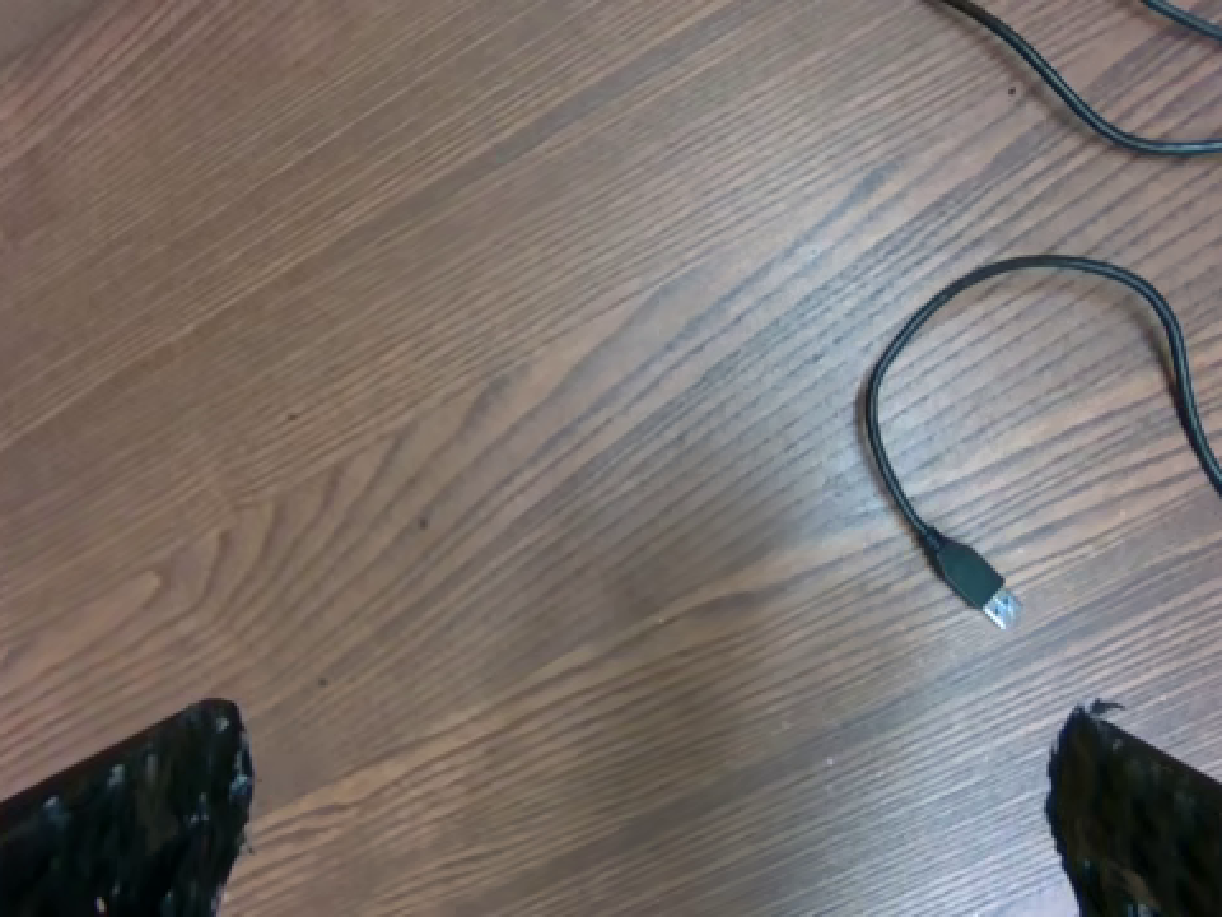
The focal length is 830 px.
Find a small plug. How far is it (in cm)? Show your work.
Position in the image: (961, 569)
Endpoints: (938, 543), (1015, 621)
Apparent span = √((1015 - 938)² + (621 - 543)²) = 110 px
True span ≈ 4.2 cm
Depth = focal length × true span / apparent span = 830 × 4.2 / 110 = 31.7 cm
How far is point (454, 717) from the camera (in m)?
0.355
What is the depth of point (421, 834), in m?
0.356
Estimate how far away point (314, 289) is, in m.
0.372
